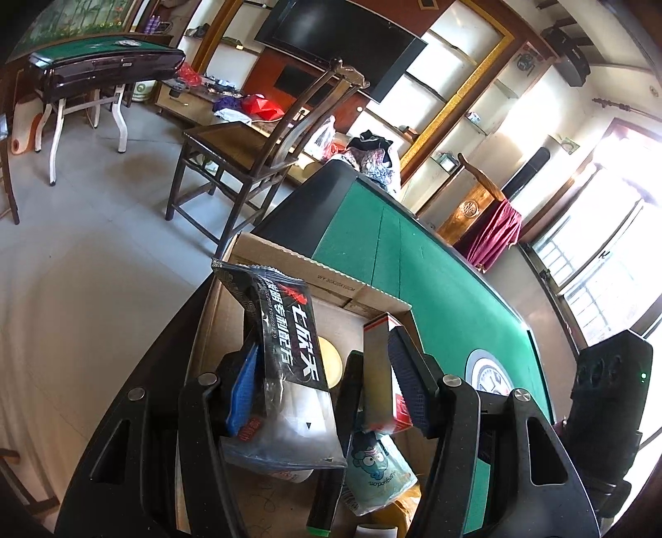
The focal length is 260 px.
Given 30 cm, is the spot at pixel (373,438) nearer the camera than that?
Yes

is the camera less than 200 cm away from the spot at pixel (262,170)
Yes

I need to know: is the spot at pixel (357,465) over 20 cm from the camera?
No

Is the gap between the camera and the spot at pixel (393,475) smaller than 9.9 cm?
No

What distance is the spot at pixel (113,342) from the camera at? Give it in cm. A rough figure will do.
64 cm

